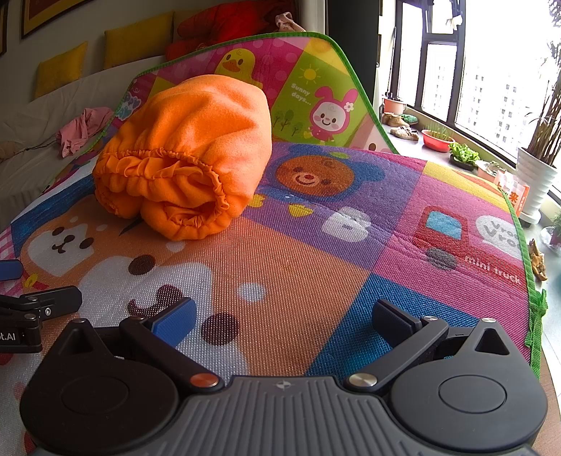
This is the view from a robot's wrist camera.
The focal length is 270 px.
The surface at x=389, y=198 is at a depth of 25.1 cm.
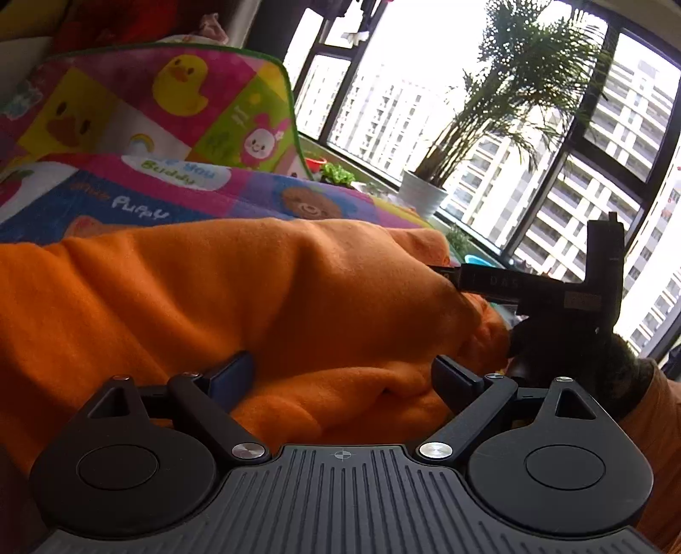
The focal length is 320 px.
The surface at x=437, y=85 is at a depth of 203.9 cm.
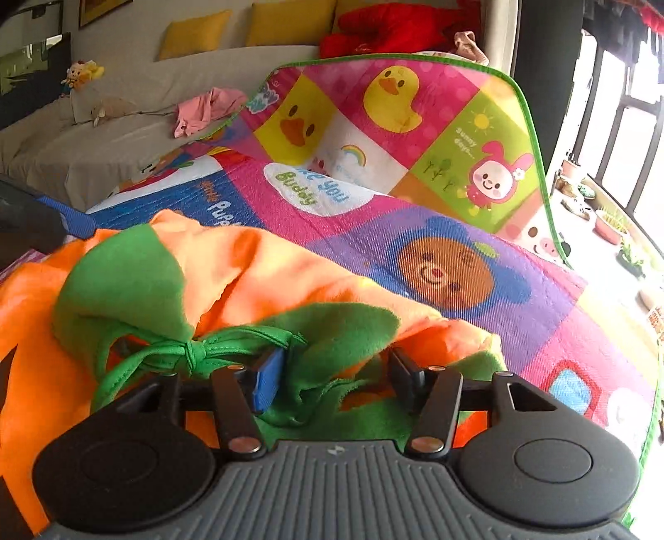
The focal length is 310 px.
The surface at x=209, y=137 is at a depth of 72.7 cm.
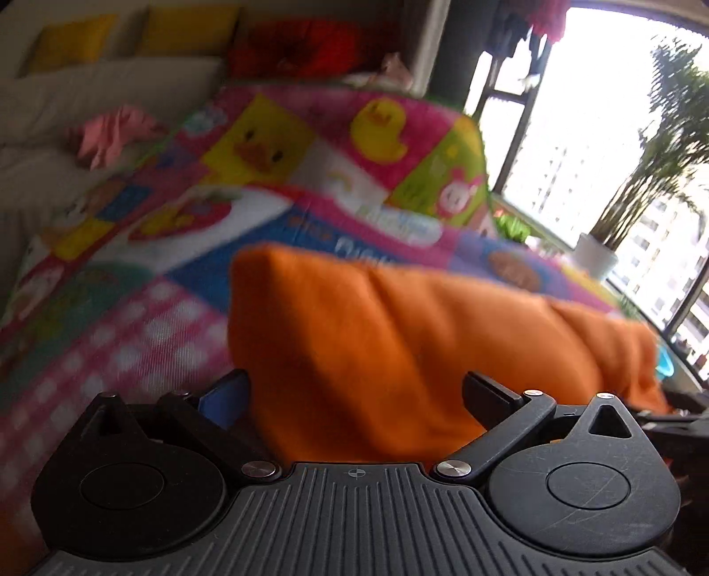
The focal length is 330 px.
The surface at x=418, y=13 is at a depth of 76.4 cm.
